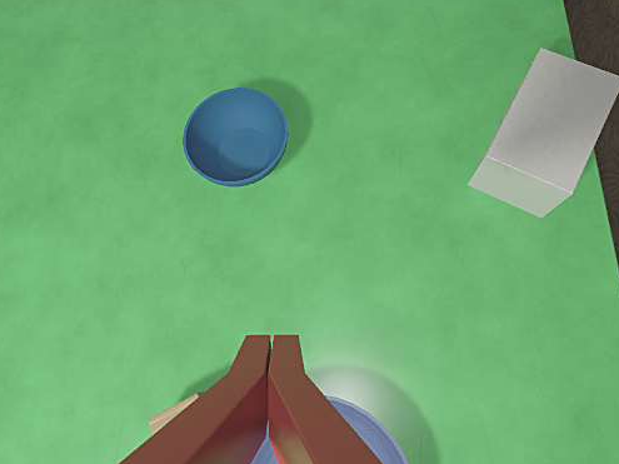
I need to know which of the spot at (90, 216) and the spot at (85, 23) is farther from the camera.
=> The spot at (85, 23).
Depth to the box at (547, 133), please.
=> 39.0 centimeters.
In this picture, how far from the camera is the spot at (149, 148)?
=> 50.2 centimeters.
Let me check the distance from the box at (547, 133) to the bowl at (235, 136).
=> 30.3 centimeters.
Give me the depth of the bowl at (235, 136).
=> 49.0 centimeters.
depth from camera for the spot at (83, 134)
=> 51.5 centimeters.
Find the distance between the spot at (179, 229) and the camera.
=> 47.1 centimeters.
